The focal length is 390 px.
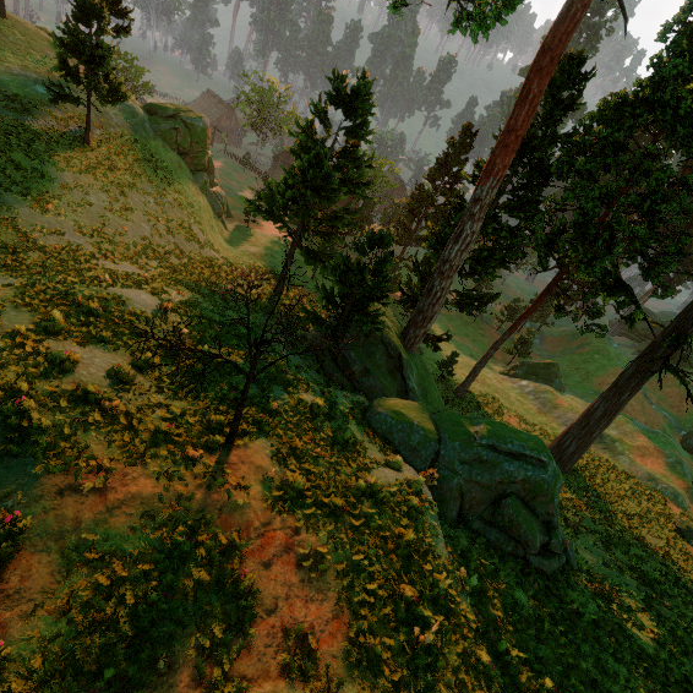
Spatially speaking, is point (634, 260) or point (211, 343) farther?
point (634, 260)

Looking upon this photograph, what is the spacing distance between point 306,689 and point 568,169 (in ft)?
95.3

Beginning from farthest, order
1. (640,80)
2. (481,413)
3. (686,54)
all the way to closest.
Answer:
(481,413), (640,80), (686,54)

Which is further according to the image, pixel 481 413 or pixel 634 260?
pixel 481 413

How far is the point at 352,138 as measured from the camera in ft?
83.0

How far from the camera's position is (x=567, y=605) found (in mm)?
14134

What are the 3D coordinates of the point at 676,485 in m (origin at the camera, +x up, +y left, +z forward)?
(-10.85, -25.87, 31.63)

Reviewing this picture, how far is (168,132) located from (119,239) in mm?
16715

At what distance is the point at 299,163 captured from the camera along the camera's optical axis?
2399 cm

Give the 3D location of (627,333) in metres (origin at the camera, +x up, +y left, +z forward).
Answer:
(2.50, -51.98, 73.55)

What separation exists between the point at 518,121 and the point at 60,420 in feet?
73.9

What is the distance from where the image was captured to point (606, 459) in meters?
33.0

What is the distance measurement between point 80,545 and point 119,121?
35.8 metres

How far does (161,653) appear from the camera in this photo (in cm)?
634

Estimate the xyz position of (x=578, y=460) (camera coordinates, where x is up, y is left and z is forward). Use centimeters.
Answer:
(-903, -1837, 3175)

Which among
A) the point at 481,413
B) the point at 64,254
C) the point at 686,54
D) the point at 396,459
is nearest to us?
the point at 396,459

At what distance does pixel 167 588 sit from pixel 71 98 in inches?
1196

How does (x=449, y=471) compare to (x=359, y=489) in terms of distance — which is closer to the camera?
(x=359, y=489)

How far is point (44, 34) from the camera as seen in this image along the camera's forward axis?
34490 millimetres

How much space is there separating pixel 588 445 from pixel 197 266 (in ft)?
102

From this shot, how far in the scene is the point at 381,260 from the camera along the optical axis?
20153 millimetres

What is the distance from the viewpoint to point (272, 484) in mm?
9730

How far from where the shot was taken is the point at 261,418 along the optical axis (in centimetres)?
1117
